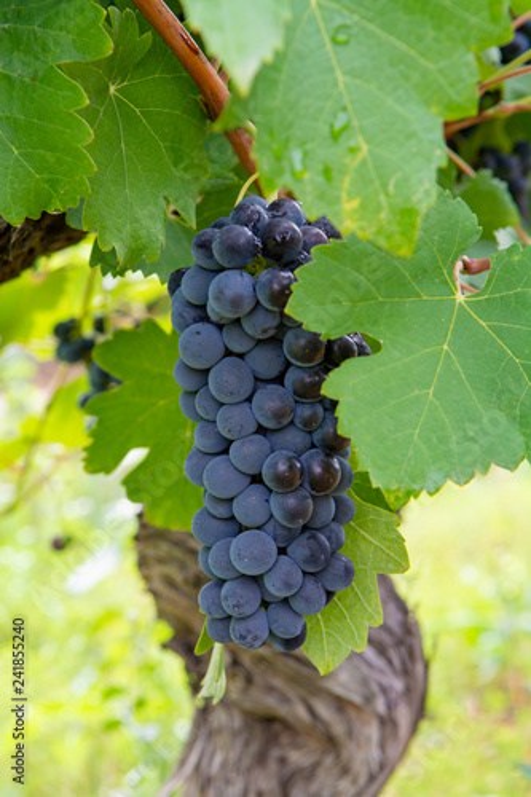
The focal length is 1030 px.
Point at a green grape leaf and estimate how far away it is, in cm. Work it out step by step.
Location: (139, 142)
Edge pixels: (129, 11), (139, 257)
Span in the image = sqrt((139 - 129)^2 + (257 - 11)^2) = 246 px
Actual span ≈ 9.4 cm
Distance from the camera = focal length * actual span / span in the image = 1030 * 9.4 / 246 = 39.4 cm
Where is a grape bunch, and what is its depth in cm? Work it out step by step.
Location: (260, 429)
Edge pixels: (244, 200), (279, 649)
Span in the image = sqrt((279 - 244)^2 + (649 - 200)^2) = 450 px
Actual span ≈ 15.9 cm
Distance from the camera = focal length * actual span / span in the image = 1030 * 15.9 / 450 = 36.4 cm
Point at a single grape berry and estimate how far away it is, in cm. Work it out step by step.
Location: (235, 246)
Edge pixels: (212, 247), (259, 244)
Span in the image = sqrt((259 - 212)^2 + (247 - 244)^2) = 47 px
Actual span ≈ 1.6 cm
Distance from the camera = focal length * actual span / span in the image = 1030 * 1.6 / 47 = 35.1 cm
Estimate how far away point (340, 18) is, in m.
0.314
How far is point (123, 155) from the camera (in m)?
0.394
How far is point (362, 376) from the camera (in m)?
0.354
